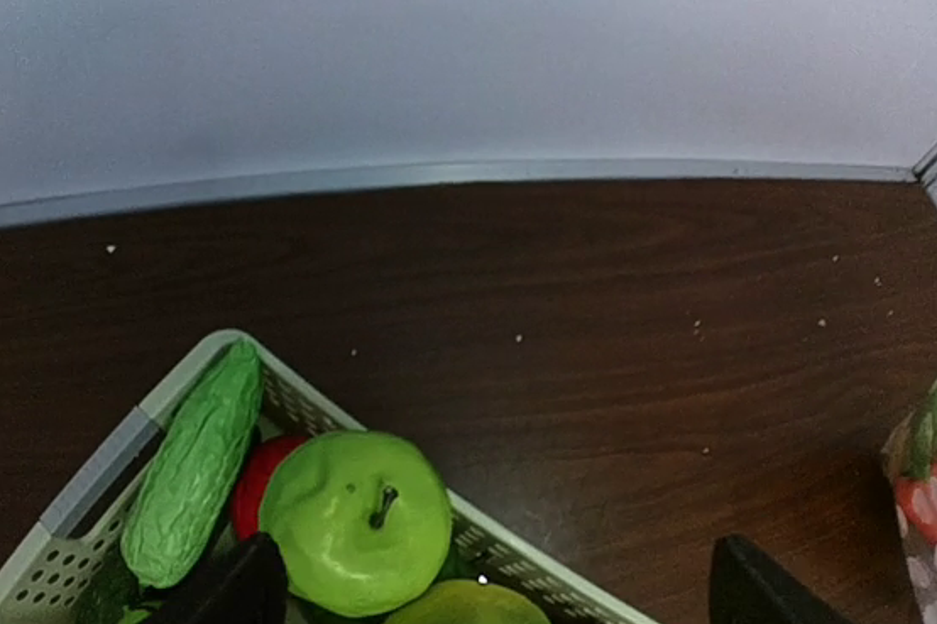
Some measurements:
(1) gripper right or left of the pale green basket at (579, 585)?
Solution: left
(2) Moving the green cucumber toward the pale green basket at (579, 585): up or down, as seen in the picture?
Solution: down
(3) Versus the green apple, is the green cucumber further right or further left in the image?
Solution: left
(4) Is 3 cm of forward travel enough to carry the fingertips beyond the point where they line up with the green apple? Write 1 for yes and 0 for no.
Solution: 0
